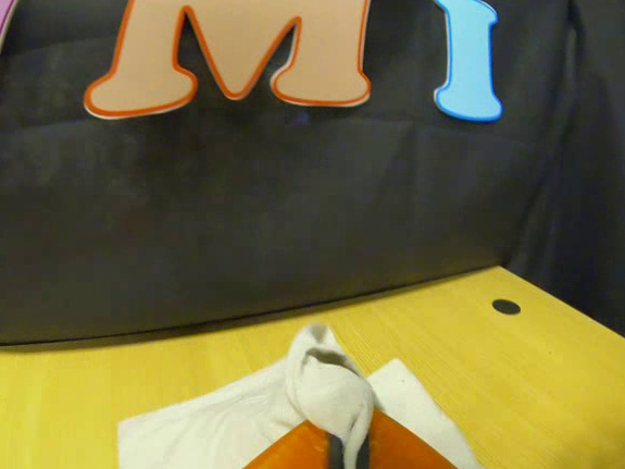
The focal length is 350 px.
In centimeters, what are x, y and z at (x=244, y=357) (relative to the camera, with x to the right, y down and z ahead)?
(-9.3, 17.8, 42.0)

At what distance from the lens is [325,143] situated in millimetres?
414

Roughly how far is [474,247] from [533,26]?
0.53 m

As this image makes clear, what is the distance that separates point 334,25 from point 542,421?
58.2cm

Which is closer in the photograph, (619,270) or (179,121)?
(179,121)

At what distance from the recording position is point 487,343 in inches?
17.18

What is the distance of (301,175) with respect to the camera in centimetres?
42.3

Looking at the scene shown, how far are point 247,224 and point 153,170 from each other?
0.14m

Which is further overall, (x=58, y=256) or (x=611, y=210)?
(x=611, y=210)

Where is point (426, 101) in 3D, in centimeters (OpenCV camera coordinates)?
(15.6, -21.9, 44.6)

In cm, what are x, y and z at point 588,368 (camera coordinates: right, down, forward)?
(39.6, 21.4, 34.9)

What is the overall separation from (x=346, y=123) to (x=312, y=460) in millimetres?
404

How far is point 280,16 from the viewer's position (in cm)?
31.5

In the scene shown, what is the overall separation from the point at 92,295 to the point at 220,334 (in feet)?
0.63

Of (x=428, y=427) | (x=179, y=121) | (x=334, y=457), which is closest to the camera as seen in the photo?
(x=334, y=457)

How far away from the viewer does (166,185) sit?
36.3cm

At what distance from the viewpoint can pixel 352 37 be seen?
1.184 feet

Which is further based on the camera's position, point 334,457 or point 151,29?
point 151,29

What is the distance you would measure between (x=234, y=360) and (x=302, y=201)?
9.74 inches

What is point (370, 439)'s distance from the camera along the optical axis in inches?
4.17

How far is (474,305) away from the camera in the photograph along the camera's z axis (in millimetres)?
543

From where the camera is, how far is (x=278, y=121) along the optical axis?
14.96 inches

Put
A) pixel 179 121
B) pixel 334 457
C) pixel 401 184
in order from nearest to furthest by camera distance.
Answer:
pixel 334 457, pixel 179 121, pixel 401 184
